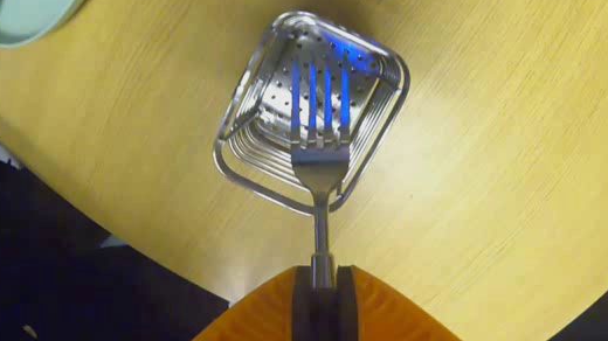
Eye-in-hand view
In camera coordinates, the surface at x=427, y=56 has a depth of 24.5 centimeters.
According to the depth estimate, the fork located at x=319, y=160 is 15.2 centimeters from the camera.
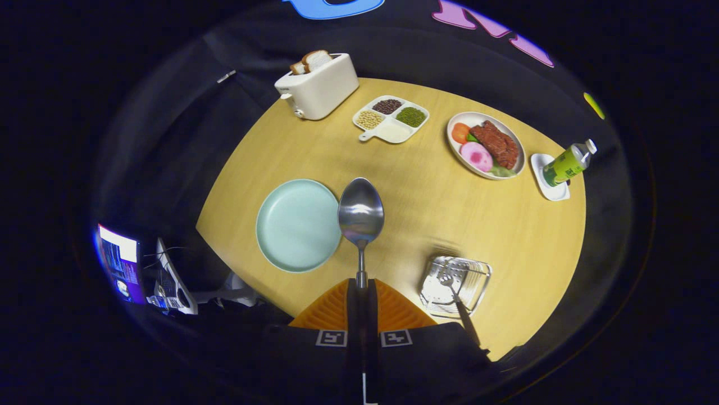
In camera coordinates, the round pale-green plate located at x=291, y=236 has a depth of 36.9 centimeters.
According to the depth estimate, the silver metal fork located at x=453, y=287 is 27.7 centimeters from the camera.
